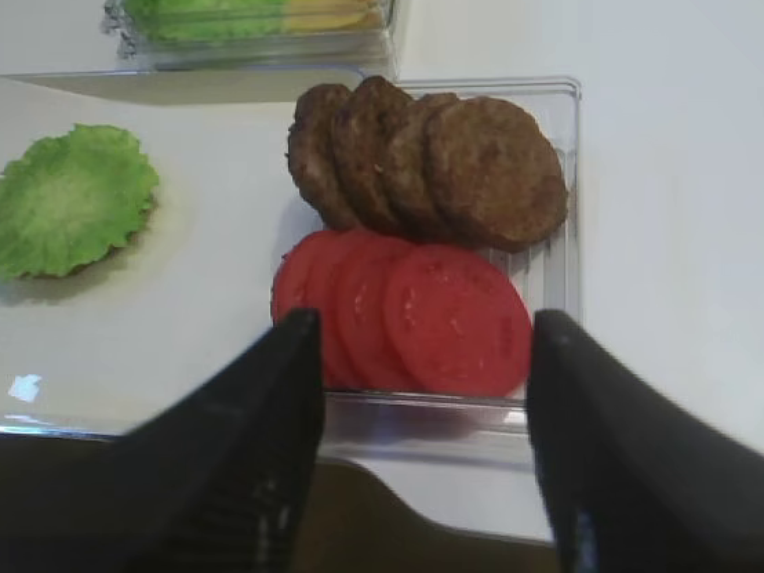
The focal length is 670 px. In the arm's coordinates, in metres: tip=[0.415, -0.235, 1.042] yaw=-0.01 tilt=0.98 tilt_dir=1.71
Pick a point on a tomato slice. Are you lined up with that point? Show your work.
Tomato slice: at (455, 316)
Going straight down, the gripper lands at: (529, 544)
Offset right in the image: about -0.025 m
Offset up in the image: about 0.098 m
Image right, in the arm's axes = (cos(yaw), sin(yaw)) = (cos(-0.01), sin(-0.01)) = (1.000, -0.010)
Image up, in the arm's axes = (-sin(yaw), cos(yaw)) = (0.010, 1.000)
Move = offset right * image right + offset up * image up = -0.025 * (1.000, -0.010) + 0.098 * (0.010, 1.000) = (-0.024, 0.098) m
New position = tip + move = (0.415, -0.235) + (-0.024, 0.098) = (0.391, -0.137) m
Length of the move = sqrt((-0.024)^2 + 0.098^2) = 0.101 m
Lined up (within 0.02 m)? 0.101 >= 0.02, so no
